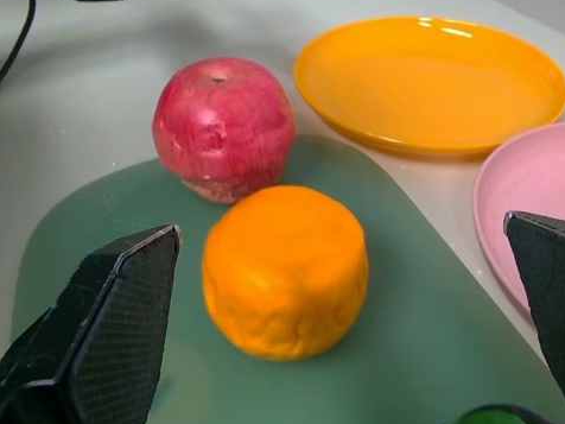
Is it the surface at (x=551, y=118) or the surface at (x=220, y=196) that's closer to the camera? The surface at (x=220, y=196).
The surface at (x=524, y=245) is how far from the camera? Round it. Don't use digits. Nine centimetres.
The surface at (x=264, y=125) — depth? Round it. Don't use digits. Twenty-three centimetres.
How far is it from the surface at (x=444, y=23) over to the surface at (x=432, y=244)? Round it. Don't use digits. Twenty-six centimetres.
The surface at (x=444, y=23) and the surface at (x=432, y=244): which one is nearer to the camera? The surface at (x=432, y=244).
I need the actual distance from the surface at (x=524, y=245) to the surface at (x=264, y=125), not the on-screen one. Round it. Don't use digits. Sixteen centimetres.
